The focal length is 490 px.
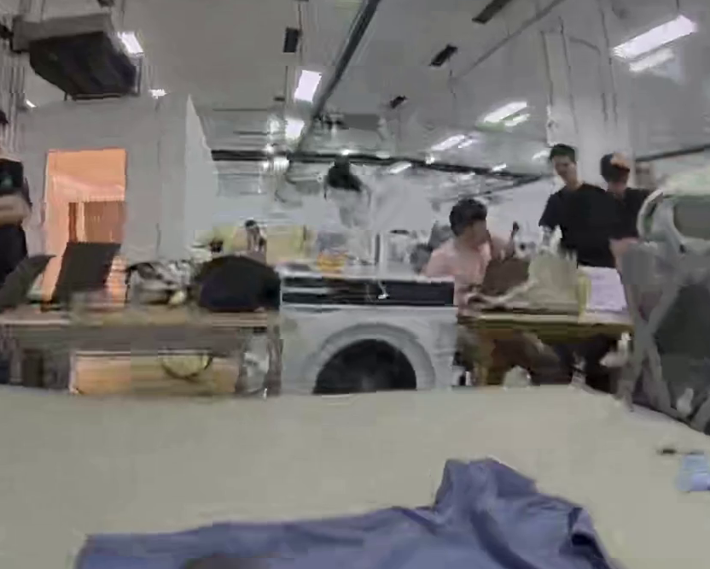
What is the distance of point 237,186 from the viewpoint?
797.3 cm

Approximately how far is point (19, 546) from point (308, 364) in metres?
1.144

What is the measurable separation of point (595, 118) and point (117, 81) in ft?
21.062

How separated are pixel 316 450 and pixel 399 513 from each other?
275mm

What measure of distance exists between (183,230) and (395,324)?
202.43 inches

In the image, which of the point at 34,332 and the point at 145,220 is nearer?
the point at 34,332

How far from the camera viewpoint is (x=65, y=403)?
90.2 cm

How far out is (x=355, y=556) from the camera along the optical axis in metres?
0.466

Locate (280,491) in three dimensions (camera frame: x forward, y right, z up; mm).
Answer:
(628, -94, -286)

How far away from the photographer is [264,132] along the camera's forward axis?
8.047m

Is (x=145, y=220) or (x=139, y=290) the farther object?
(x=145, y=220)

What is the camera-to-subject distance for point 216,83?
7.602 meters

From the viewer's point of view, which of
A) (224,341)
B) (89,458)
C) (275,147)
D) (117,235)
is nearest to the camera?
(89,458)

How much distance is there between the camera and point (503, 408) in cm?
112.1

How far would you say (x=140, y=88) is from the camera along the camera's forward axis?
588.5 centimetres

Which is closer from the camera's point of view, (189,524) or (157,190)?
(189,524)

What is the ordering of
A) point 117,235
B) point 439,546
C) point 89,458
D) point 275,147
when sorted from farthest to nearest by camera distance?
point 275,147, point 117,235, point 89,458, point 439,546

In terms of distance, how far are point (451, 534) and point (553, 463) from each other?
1.170 feet

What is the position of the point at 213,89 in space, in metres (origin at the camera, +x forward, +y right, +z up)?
(7.602, -2.199, 3.348)

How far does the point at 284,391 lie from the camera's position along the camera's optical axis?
1.492 meters

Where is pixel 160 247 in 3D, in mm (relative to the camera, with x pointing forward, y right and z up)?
(5934, -2491, 520)

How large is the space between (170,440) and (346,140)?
326.49 inches

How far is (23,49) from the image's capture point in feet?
13.426
